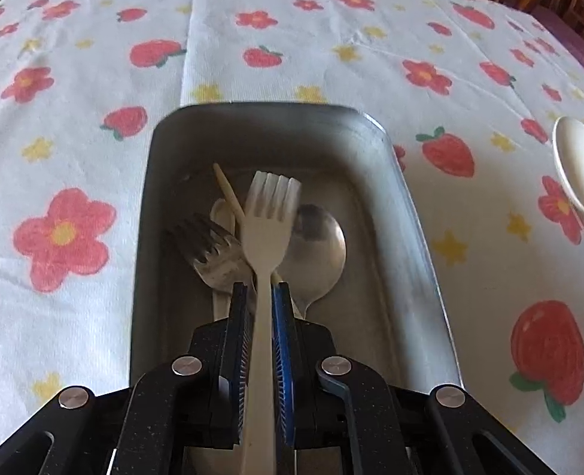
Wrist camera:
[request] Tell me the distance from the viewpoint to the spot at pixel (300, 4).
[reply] approx. 37.4 cm
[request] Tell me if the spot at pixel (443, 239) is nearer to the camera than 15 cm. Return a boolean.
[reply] false
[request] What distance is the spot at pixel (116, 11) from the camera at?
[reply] approx. 33.1 cm
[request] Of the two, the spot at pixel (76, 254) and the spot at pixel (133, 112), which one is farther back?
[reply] the spot at pixel (133, 112)
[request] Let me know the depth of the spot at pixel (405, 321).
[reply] approx. 17.3 cm
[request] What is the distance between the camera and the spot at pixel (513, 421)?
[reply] approx. 16.8 cm
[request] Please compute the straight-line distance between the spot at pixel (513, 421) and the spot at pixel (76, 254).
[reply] approx. 27.2 cm
